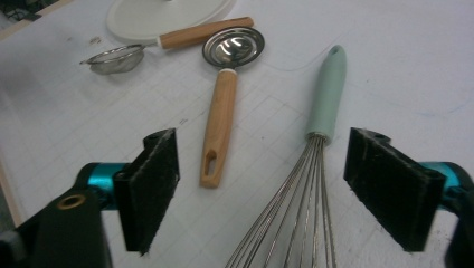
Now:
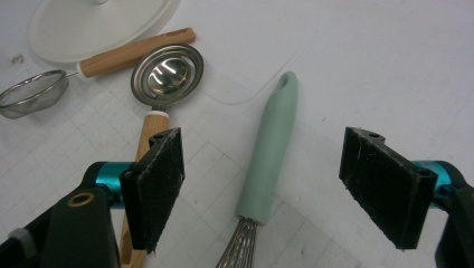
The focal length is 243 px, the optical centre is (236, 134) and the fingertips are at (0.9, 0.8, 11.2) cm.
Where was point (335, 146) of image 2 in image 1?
[379, 99]
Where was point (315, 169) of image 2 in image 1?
[364, 114]
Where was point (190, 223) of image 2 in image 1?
[259, 153]
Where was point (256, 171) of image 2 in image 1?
[320, 105]
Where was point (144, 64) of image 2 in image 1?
[213, 39]
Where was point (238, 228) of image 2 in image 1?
[305, 150]
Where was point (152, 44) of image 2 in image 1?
[219, 25]
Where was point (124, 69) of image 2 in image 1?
[192, 46]
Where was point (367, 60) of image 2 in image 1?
[401, 41]
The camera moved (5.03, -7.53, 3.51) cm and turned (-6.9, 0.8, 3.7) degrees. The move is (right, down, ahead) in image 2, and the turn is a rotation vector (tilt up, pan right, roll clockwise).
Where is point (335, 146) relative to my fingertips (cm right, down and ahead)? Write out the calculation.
Same point in image 1: (379, 99)
Lens distortion: small
Without the rotation = (379, 99) rotated by (6.9, -0.8, -3.7) degrees = (375, 60)
Parallax in y = 60 - 146 = -86 px
Pixels from centre = 60 - 134 = -74 px
Depth = (focal length · move down - pixels from centre · move ahead) / parallax = (243 · (-7.53) - (-74) · 3.51) / (-86) = (-1829.79 - (-259.74)) / (-86) = -1570.05 / (-86) = 18.3 cm
Right of the camera = (x - centre x) · depth / focal length = (335 - 236) · 18.3 / 243 = 7.5 cm
Down from the camera = (y - centre y) · depth / focal length = (146 - 134) · 18.3 / 243 = 0.9 cm
From the fingertips = (right, down, depth) - fingertips = (7.5, 0.9, 18.3) - (0.9, 0.8, 11.2) = (6.6, 0.1, 7.1) cm
Would the fingertips close on that exact spot? no
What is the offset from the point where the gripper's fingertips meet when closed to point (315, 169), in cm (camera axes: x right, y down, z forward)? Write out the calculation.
Same point in image 1: (364, 114)
Lens distortion: small
Without the rotation = (364, 114) rotated by (6.9, -0.8, -3.7) degrees = (360, 76)
Parallax in y = 76 - 169 = -93 px
Pixels from centre = 76 - 134 = -58 px
Depth = (focal length · move down - pixels from centre · move ahead) / parallax = (243 · (-7.53) - (-58) · 3.51) / (-93) = (-1829.79 - (-203.58)) / (-93) = -1626.21 / (-93) = 17.5 cm
Right of the camera = (x - centre x) · depth / focal length = (315 - 236) · 17.5 / 243 = 5.7 cm
Down from the camera = (y - centre y) · depth / focal length = (169 - 134) · 17.5 / 243 = 2.5 cm
From the fingertips = (right, down, depth) - fingertips = (5.7, 2.5, 17.5) - (0.9, 0.8, 11.2) = (4.8, 1.7, 6.3) cm
Would the fingertips close on that exact spot? no
